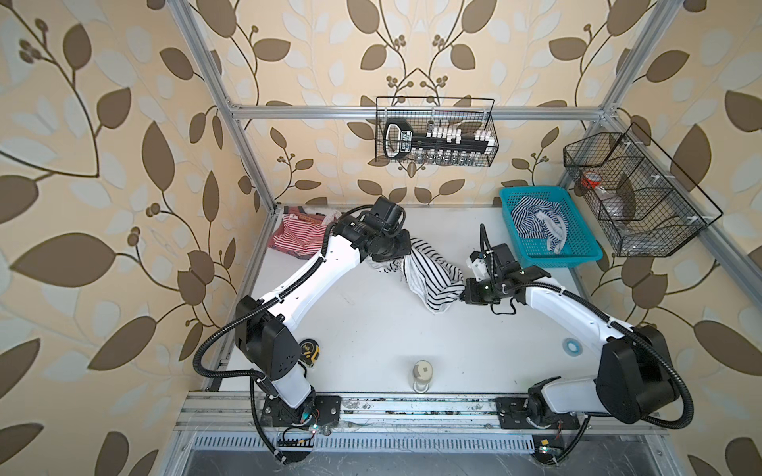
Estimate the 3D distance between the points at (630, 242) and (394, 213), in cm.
53.5
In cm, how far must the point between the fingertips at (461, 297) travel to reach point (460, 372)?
20.7
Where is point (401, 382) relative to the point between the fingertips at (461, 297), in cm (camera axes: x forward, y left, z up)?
-6.0, 18.0, -22.3
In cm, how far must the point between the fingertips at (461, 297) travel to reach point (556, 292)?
33.3
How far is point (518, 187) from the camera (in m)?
1.168
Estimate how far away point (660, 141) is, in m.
0.755
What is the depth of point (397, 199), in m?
1.241
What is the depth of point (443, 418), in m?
0.747
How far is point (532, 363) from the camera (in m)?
0.907
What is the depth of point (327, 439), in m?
0.721
